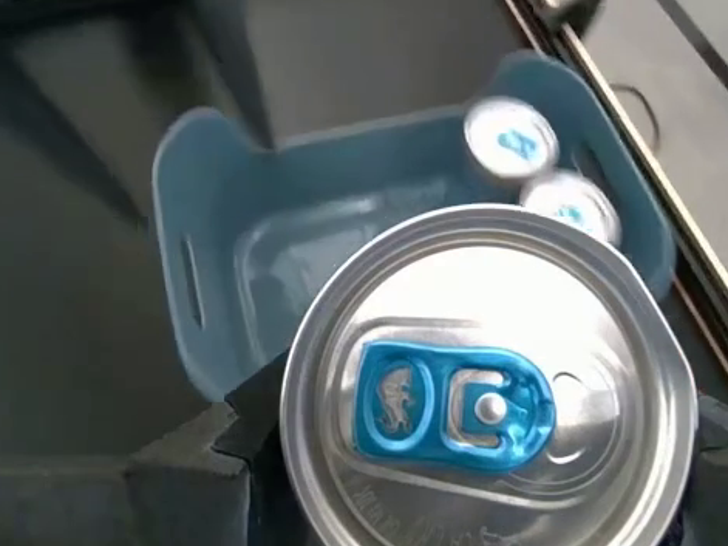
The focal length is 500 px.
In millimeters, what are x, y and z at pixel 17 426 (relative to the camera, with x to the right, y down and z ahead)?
(-228, 101, 343)

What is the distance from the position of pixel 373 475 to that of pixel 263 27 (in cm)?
51.2

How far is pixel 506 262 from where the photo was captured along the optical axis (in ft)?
0.25

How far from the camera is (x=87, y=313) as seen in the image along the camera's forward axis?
1.232 feet

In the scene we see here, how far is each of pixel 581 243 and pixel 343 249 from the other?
0.32 meters

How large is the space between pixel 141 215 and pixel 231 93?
139mm

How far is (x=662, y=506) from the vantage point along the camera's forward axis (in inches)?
2.45

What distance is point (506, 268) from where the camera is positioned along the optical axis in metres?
0.08

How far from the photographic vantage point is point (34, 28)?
48.3 centimetres

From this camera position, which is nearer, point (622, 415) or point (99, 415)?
point (622, 415)

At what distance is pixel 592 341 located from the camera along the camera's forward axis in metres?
0.07

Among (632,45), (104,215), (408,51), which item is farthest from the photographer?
(632,45)

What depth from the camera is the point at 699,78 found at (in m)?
1.60

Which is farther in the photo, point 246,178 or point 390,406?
point 246,178

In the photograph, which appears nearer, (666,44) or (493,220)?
(493,220)

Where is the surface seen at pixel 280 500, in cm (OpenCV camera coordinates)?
(-1.2, 3.3, 7.4)

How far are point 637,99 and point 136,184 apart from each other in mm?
1629

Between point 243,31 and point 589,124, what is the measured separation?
341 mm

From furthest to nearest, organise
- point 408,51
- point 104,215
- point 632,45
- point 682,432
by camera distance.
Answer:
1. point 632,45
2. point 408,51
3. point 104,215
4. point 682,432

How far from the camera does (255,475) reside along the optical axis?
64 millimetres

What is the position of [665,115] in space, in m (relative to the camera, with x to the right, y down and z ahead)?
(0.957, -0.501, 1.535)

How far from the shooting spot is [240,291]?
0.37 meters

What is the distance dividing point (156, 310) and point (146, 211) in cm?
8.6
